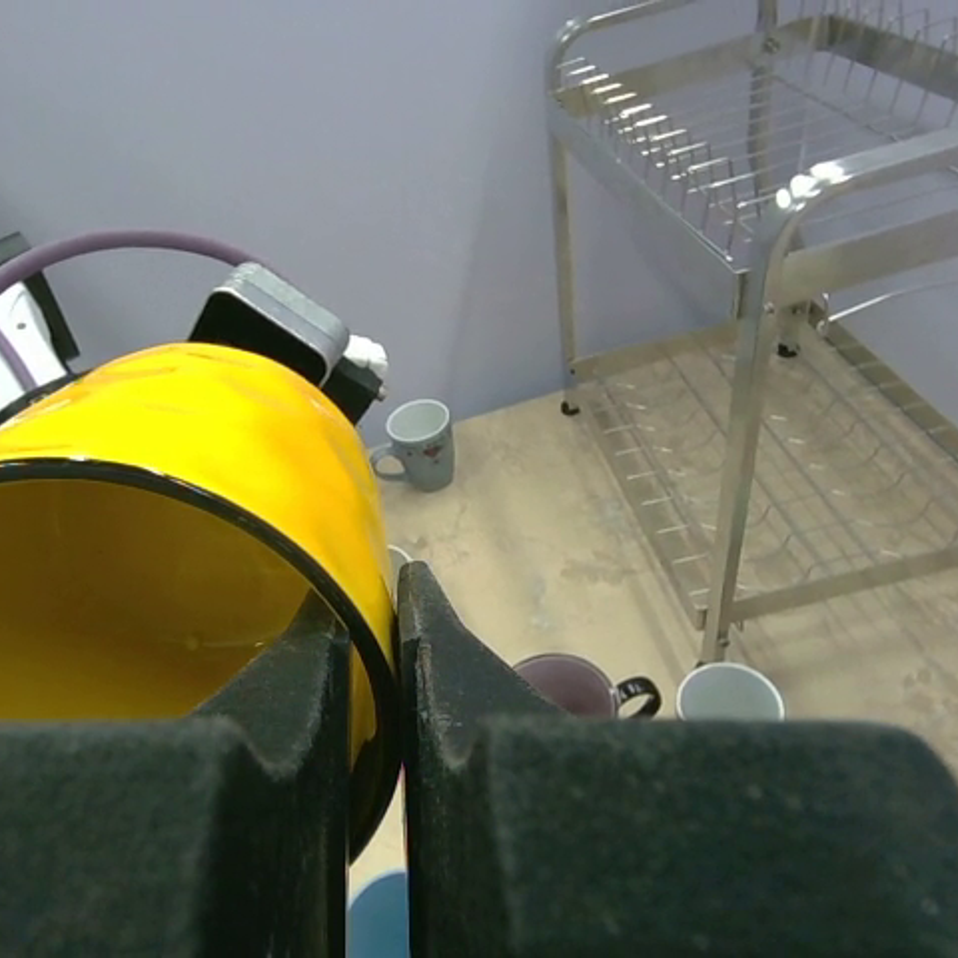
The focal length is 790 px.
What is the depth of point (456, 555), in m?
0.81
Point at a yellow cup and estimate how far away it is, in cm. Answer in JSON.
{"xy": [96, 563], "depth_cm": 16.4}
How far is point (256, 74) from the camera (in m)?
0.73
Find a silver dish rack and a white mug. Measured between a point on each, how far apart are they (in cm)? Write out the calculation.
Silver dish rack: pixel (797, 108), depth ≈ 75.2 cm
White mug: pixel (721, 689), depth ≈ 55.4 cm
Difference in the image plane ≈ 53.7 cm
Depth difference = 75.2 − 55.4 = 19.8 cm
Total distance = √(difference in the image plane² + depth difference²) = √(53.7² + 19.8²) = 57.2 cm
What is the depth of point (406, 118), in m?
0.77
